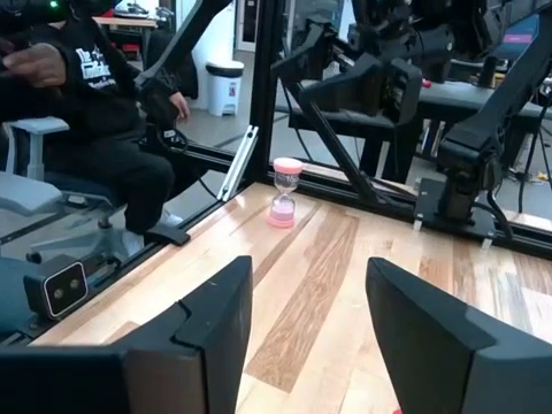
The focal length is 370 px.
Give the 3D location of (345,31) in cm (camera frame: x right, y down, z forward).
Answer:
(8.4, -21.2, 45.1)

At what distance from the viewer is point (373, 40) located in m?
0.387

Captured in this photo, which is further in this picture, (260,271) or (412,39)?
(260,271)

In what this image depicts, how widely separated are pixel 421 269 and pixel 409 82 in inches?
10.96

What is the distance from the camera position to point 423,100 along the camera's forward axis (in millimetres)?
1043

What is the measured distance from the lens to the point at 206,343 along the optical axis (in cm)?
6.1

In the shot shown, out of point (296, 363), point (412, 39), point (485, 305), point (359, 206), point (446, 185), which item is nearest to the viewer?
point (296, 363)

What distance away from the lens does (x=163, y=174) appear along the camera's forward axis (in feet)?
4.197

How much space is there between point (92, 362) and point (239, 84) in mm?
3848

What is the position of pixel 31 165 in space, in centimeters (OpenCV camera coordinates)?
(-83.1, -14.3, 125.9)

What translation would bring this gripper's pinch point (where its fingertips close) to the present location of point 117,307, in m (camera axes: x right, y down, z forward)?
(-0.176, 0.086, 0.279)

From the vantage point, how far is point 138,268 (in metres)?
0.452

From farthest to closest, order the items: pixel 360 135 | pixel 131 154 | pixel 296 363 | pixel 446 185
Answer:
pixel 131 154
pixel 360 135
pixel 446 185
pixel 296 363

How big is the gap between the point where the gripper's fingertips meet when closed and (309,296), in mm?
343

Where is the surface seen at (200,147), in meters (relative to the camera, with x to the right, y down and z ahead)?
(-0.161, -0.127, 0.800)

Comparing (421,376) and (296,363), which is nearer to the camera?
(421,376)

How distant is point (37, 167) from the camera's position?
126.8 centimetres

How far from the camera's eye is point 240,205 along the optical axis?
2.089 ft

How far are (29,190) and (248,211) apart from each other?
1.508 ft

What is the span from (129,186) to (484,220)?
1.089 meters

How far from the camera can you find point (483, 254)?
570 mm

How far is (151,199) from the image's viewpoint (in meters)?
1.294

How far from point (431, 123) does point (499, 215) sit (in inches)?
21.41

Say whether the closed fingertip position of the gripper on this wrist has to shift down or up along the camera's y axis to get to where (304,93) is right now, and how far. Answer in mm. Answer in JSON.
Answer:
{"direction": "up", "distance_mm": 127}

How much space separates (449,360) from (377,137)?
3.542ft

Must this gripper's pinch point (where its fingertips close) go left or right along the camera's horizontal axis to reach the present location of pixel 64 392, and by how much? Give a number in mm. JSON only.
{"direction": "left", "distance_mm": 31}

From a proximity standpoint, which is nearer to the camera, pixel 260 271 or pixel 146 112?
pixel 260 271
